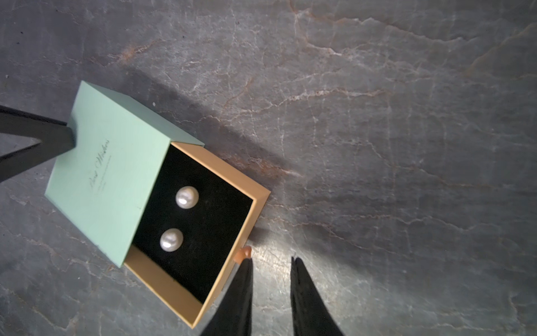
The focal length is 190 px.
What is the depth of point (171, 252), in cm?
14.4
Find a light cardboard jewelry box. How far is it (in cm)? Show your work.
Location: (116, 181)
Edge pixels: (75, 147), (233, 261)
Apparent span = √((233 - 75)² + (261 - 147)²) = 195 px
Real span ≈ 13.6 cm
Depth = focal length × real span / apparent span = 190 × 13.6 / 195 = 13.3 cm
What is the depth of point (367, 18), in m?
0.114
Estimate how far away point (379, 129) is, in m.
0.113
